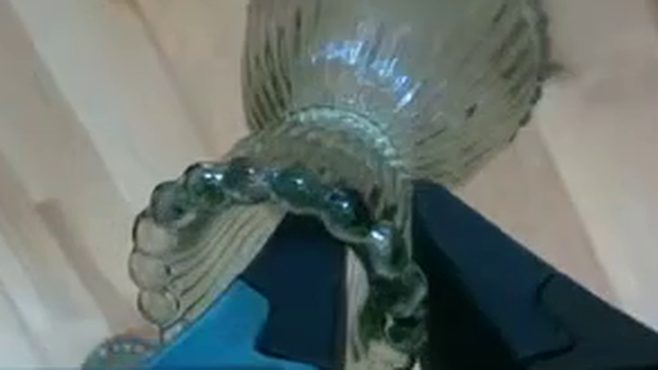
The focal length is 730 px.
I need the depth offset of the spot at pixel (120, 7) relative to the spot at pixel (198, 337), please. No need to be exact.
12 cm
Distance, the spot at pixel (459, 324) to the spot at pixel (120, 7)? No need to be exact.
14 cm
How far does the spot at pixel (225, 81) lie from the point of view of this shot? No need to be exact.
18 cm
what depth is the spot at pixel (93, 21) at
No need to be exact.
19 cm
Say the depth of the spot at pixel (225, 312). No need to be exact.
7 cm
From the camera, how far is the spot at pixel (459, 324)? No need to be exact.
8 cm
Checking: how far is the spot at pixel (225, 312) from the spot at pixel (225, 81)? No need to be exact.
12 cm
So how far away from us is the spot at pixel (99, 131) in this picture? No need to be exact.
21 cm
